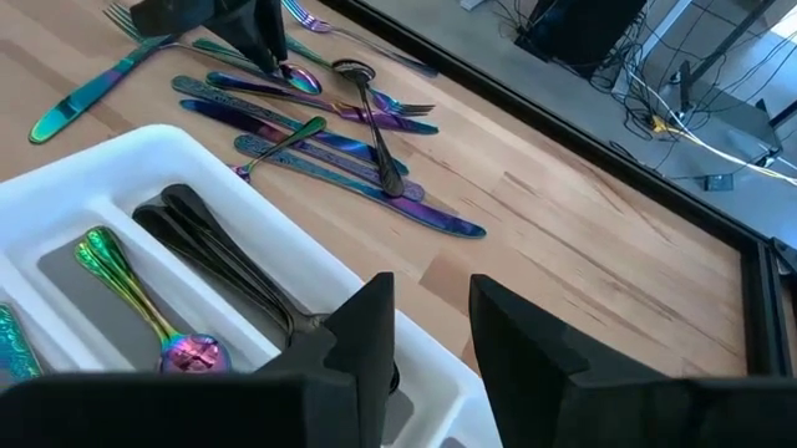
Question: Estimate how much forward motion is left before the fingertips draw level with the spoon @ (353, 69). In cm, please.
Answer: approximately 37.1 centimeters

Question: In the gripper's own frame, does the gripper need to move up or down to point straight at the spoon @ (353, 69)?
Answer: up

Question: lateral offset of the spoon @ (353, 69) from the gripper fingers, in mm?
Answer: left: 58 millimeters

